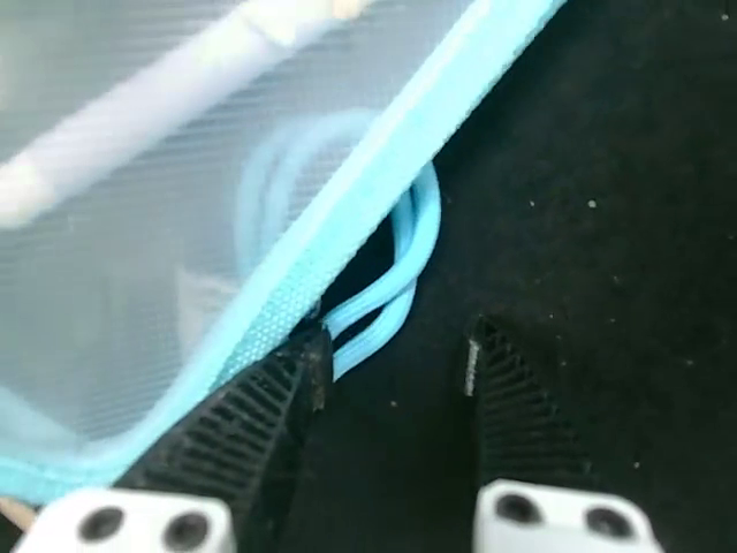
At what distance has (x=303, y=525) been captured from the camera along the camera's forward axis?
0.16m

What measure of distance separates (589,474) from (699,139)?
93 mm

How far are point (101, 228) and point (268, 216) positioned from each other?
1.85 inches

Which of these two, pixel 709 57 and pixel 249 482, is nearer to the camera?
pixel 249 482

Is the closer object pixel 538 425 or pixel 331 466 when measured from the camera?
pixel 538 425

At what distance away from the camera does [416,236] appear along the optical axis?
14.0 centimetres

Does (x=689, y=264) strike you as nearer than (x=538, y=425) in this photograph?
No

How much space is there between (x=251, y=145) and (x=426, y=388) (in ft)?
0.28

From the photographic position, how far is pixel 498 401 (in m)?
0.10

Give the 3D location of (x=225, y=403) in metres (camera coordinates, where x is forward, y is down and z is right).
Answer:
(0.104, 0.026, -0.027)

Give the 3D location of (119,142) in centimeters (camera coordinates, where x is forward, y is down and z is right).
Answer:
(14.2, -3.5, -6.6)

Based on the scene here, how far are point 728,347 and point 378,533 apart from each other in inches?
4.47

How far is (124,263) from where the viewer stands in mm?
151

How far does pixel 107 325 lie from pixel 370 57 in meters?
0.11

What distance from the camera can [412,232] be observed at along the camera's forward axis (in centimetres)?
14.1

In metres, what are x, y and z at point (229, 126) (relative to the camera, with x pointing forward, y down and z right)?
(0.144, -0.039, -0.036)

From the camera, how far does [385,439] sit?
155 millimetres

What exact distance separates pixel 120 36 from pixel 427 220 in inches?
3.66

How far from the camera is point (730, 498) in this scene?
0.15 m

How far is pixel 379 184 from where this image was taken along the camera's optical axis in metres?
0.13

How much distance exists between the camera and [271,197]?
148 mm
